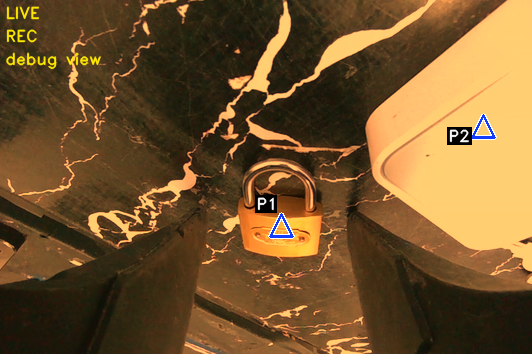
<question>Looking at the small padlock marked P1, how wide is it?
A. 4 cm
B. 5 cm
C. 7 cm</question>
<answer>A.</answer>
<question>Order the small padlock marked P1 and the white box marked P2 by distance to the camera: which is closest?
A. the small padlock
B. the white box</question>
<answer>B.</answer>
